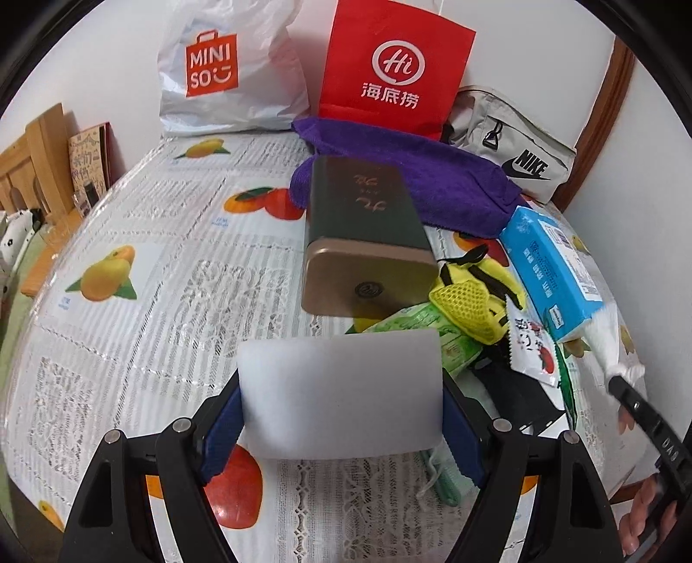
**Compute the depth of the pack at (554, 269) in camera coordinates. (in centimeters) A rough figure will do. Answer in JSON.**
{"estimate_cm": 21}

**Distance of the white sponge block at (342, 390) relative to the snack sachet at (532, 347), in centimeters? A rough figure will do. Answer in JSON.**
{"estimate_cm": 15}

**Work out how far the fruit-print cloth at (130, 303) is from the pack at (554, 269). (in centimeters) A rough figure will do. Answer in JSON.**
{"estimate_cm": 39}

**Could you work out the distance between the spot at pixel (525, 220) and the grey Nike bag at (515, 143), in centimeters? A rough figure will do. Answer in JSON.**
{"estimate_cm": 28}

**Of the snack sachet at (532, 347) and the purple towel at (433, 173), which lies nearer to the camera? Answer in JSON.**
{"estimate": "snack sachet"}

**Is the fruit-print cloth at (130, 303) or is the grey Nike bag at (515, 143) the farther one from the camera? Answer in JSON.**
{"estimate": "grey Nike bag"}

